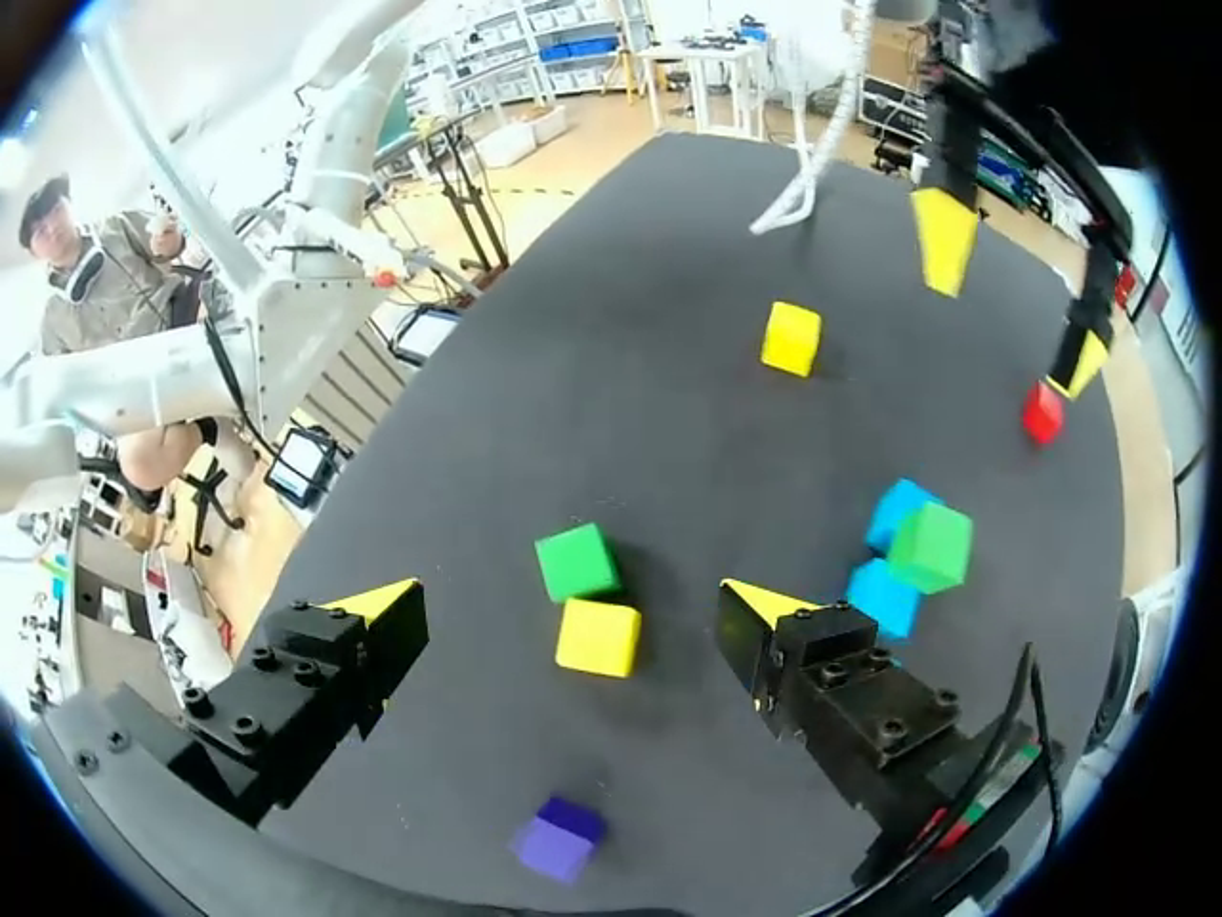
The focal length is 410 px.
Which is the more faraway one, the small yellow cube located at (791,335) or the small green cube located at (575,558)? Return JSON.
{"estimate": "small yellow cube"}
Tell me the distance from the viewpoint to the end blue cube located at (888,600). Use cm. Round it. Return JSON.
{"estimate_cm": 13}
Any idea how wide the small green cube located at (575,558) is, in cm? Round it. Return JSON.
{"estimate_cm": 3}
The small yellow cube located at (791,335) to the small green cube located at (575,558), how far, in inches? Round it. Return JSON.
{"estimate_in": 7}
